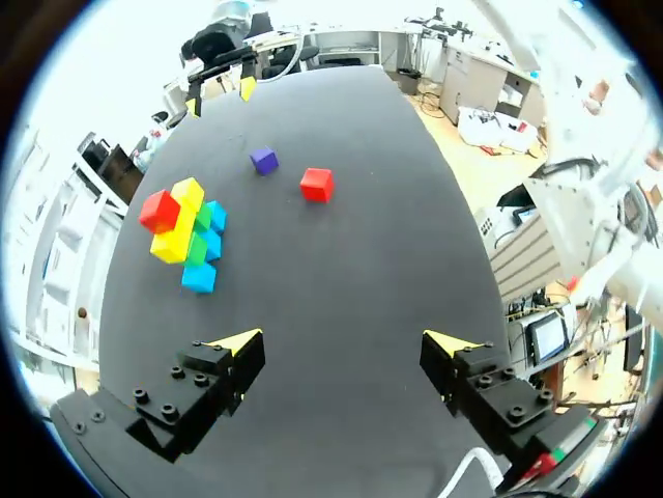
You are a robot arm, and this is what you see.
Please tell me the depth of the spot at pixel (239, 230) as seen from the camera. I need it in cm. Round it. 27 cm
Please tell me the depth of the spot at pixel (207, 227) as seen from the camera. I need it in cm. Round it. 23 cm
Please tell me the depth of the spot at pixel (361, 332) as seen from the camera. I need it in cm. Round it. 20 cm
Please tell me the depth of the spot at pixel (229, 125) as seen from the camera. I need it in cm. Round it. 40 cm
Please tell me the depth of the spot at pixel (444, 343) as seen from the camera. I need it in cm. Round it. 9 cm
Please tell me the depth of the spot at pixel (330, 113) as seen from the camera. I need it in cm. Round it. 37 cm
